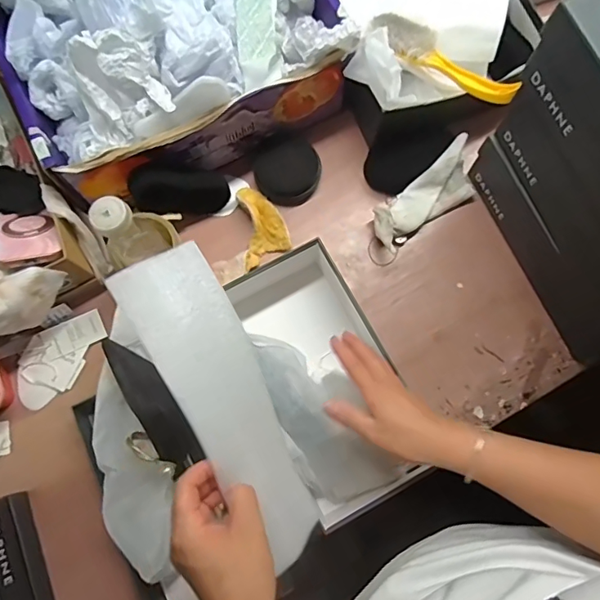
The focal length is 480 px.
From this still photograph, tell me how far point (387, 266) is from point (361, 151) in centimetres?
17.9

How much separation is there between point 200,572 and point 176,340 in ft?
0.569

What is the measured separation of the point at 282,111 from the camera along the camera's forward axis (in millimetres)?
641

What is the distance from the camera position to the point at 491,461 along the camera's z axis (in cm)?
42.5

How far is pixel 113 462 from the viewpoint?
57.1 centimetres

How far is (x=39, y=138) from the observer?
55.0cm

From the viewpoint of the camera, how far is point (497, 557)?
395 millimetres

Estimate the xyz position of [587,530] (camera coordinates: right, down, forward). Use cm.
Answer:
(23.0, 18.4, 38.7)

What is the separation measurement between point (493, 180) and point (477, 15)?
241 millimetres

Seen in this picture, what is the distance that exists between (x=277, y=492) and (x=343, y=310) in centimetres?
27.6

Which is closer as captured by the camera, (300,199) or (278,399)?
(278,399)

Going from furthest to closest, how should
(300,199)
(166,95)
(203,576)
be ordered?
(300,199), (166,95), (203,576)

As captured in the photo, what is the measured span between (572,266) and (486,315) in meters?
0.127

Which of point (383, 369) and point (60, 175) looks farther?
point (60, 175)

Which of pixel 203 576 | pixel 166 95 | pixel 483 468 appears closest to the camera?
pixel 203 576

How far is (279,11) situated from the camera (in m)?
0.609

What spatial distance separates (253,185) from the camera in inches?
27.19

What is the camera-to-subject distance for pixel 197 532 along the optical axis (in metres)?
0.355

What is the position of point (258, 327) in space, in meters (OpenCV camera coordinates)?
(-0.054, 0.036, 0.633)

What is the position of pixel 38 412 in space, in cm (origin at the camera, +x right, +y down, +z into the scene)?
(-33.9, 14.6, 62.8)

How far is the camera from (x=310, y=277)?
0.679 m

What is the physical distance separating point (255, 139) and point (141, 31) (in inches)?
7.62
